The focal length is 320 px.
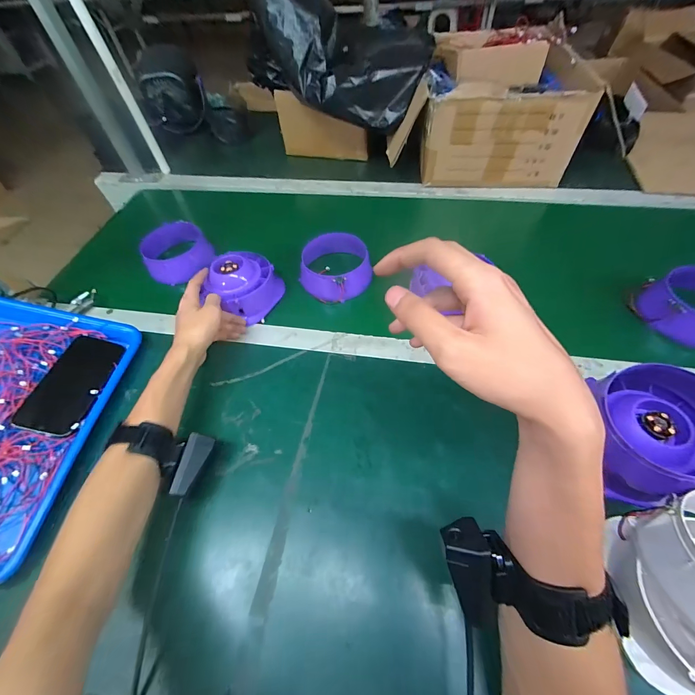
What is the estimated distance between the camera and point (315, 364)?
474mm

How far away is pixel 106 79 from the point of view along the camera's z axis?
26.42 inches

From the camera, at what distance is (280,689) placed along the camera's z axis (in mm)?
286

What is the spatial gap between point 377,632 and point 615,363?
0.44 metres

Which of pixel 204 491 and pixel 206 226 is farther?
pixel 206 226

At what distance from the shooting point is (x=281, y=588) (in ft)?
1.07

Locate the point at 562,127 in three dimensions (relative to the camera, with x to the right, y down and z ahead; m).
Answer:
(0.399, -0.409, 0.597)

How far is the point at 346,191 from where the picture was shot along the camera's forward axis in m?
0.75

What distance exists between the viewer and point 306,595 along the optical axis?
32.2cm

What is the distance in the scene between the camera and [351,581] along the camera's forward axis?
326 mm

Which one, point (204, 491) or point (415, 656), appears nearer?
point (415, 656)

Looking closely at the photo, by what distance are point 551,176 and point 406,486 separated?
2.296ft

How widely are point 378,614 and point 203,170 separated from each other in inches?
38.50

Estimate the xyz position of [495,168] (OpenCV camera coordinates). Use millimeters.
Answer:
(310, -373, 670)

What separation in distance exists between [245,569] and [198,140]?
38.03 inches

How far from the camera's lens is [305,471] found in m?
0.39

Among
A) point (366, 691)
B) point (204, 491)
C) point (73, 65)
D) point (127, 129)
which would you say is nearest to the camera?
point (366, 691)

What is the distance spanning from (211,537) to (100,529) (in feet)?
0.37

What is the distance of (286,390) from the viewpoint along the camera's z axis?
1.497 feet

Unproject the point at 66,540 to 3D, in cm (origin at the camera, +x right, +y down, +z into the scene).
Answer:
(-23.2, 15.9, 26.5)

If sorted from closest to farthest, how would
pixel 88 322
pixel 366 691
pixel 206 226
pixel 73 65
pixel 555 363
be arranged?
pixel 555 363
pixel 366 691
pixel 88 322
pixel 73 65
pixel 206 226

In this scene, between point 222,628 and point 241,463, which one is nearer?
point 222,628

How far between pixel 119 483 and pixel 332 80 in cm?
72.2
